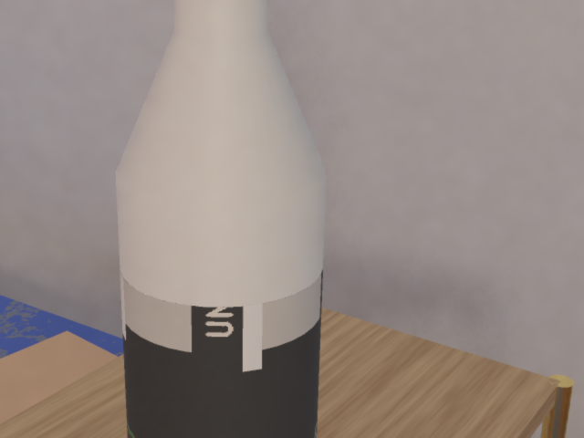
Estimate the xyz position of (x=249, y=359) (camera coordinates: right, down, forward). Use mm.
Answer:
(-15, 49, 323)

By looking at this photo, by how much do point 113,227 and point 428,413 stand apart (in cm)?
83.0

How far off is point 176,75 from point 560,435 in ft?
1.250

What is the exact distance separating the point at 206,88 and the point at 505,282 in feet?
2.427

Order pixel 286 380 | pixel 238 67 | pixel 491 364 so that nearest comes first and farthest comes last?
pixel 238 67 < pixel 286 380 < pixel 491 364

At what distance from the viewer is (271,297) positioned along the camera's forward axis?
0.319 meters

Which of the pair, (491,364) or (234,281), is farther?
(491,364)

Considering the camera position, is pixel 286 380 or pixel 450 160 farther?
pixel 450 160

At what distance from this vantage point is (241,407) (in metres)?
0.329

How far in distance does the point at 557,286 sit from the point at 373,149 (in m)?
0.246

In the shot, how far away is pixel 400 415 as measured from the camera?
0.528m

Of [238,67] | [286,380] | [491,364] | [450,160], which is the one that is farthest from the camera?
[450,160]

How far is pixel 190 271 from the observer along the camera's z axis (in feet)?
1.018

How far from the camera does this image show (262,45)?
311 mm

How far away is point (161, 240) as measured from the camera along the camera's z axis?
1.018ft

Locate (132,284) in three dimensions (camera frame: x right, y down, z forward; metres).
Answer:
(-0.056, 0.023, 0.327)

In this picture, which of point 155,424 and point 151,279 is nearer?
point 151,279

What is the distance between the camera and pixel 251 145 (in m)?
0.305

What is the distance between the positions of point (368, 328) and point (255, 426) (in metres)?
0.301

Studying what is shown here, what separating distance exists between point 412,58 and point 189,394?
0.703m

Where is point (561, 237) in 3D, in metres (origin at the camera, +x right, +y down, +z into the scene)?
(0.273, 0.019, 0.941)

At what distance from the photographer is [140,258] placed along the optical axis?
1.046 feet

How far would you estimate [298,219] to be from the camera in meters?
0.316
